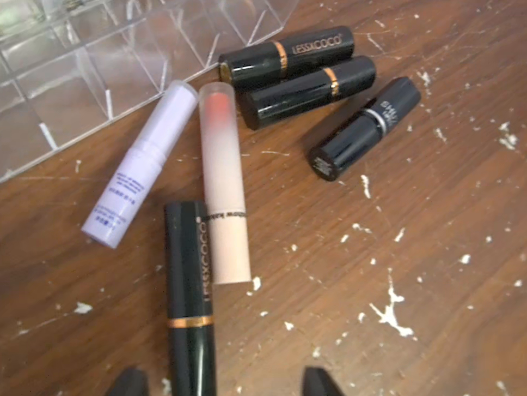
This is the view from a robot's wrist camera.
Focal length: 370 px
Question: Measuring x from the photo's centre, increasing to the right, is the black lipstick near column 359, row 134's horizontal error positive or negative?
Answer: positive

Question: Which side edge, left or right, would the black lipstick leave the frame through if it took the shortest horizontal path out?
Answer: right

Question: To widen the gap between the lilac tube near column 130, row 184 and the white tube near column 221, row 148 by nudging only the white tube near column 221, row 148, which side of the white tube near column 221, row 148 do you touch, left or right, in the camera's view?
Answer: left

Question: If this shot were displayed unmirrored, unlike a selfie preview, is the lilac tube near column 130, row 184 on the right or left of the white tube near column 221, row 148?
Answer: left

